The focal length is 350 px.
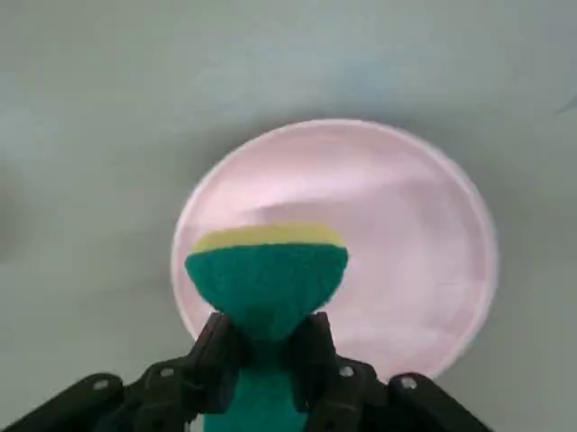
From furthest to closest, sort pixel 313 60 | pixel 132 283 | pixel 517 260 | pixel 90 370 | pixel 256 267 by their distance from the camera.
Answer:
pixel 90 370 > pixel 132 283 > pixel 517 260 > pixel 313 60 > pixel 256 267

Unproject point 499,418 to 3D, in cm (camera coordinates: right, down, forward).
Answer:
(16.3, 15.6, 27.0)

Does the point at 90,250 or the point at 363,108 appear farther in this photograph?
the point at 90,250

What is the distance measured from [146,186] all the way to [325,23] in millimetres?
149

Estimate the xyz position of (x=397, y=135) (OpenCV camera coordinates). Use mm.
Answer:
(58, -46, 191)

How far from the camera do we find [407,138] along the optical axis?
7.50 inches

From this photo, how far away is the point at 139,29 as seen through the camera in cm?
20.0

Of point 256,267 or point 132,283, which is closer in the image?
point 256,267

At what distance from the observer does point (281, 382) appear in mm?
129

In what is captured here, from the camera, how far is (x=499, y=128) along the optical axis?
206mm

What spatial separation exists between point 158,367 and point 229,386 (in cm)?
2.4

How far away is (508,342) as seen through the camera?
0.25 meters

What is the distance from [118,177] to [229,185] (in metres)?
0.08

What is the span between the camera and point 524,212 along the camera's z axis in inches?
8.68

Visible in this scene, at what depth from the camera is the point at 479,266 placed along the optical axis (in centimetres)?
21.2

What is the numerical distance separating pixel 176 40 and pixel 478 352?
291 mm

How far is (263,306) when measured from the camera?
128 millimetres
